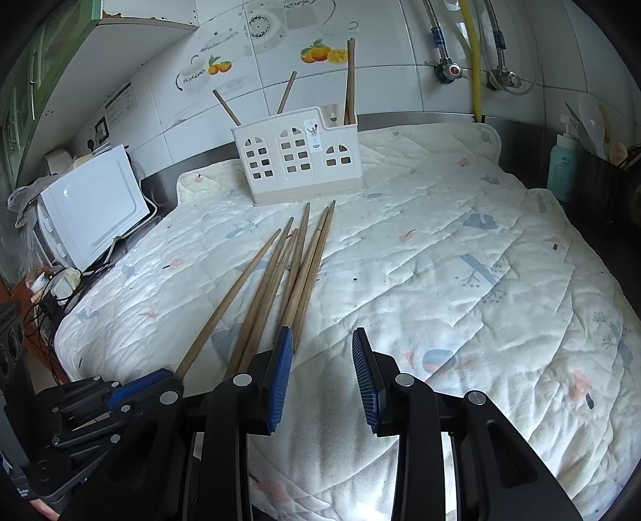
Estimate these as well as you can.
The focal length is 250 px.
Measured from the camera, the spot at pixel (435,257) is 20.3 cm away.
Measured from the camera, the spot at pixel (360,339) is 11.1 cm away.
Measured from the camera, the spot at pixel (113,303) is 25.6 cm away.
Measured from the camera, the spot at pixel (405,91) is 37.8 cm away.
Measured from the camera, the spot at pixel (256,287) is 22.3 cm away.
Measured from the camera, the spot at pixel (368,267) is 21.2 cm away.
